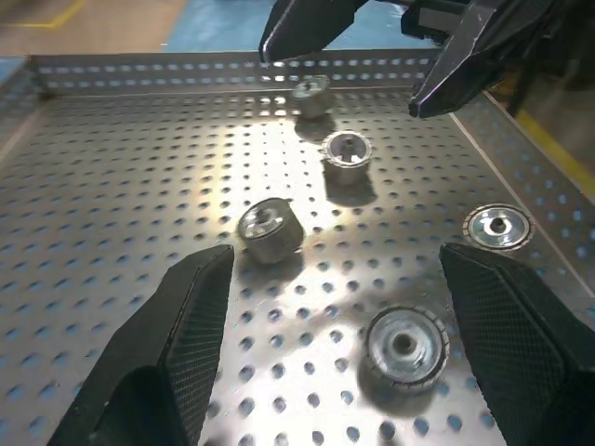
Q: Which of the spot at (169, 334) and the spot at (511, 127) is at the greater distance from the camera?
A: The spot at (511, 127).
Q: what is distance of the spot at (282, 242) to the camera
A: 0.211 metres.
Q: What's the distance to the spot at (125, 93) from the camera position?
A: 0.368 metres.
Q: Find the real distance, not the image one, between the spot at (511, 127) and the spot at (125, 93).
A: 0.356 metres.
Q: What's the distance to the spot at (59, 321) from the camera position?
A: 0.193 metres.
